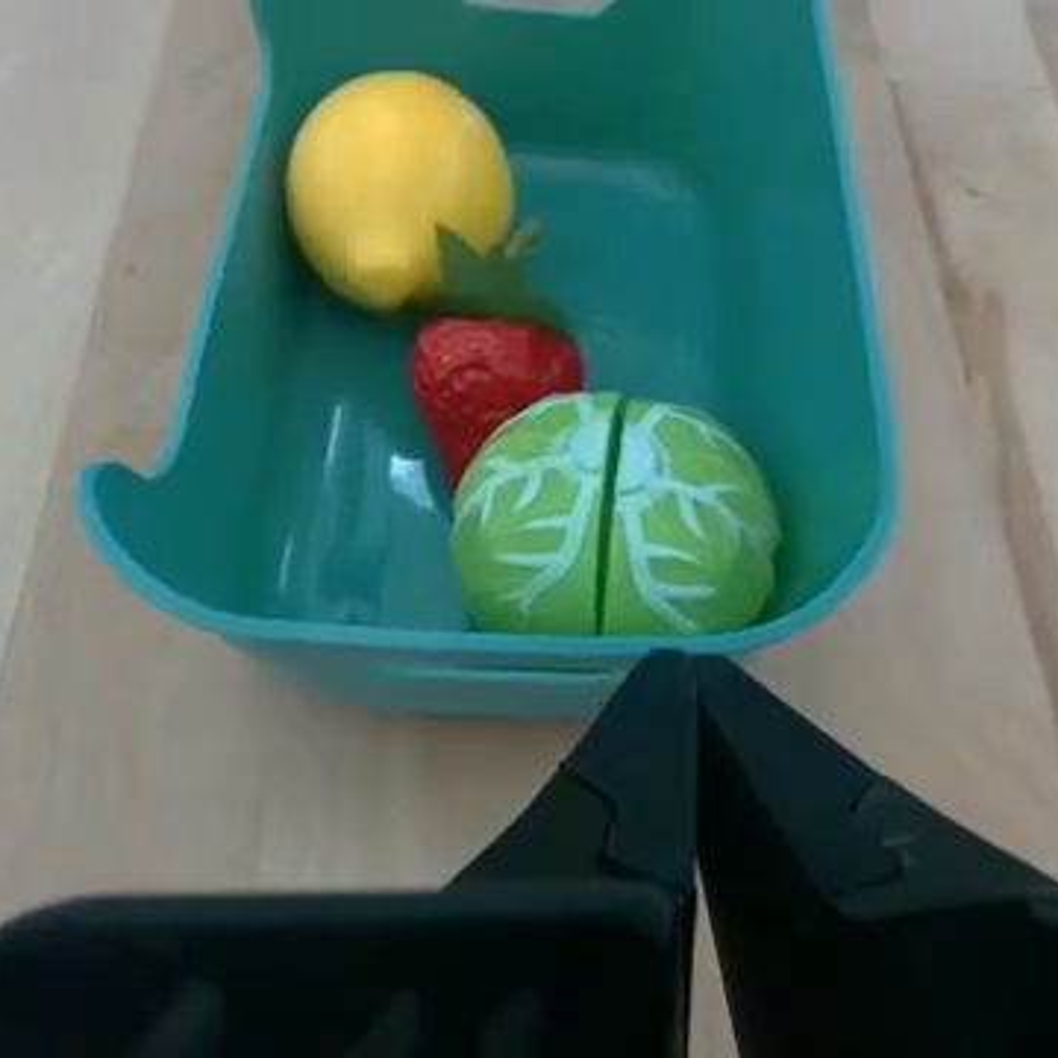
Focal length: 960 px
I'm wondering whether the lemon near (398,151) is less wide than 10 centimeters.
Yes.

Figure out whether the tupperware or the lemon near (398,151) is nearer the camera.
lemon

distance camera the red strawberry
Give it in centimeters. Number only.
16.0

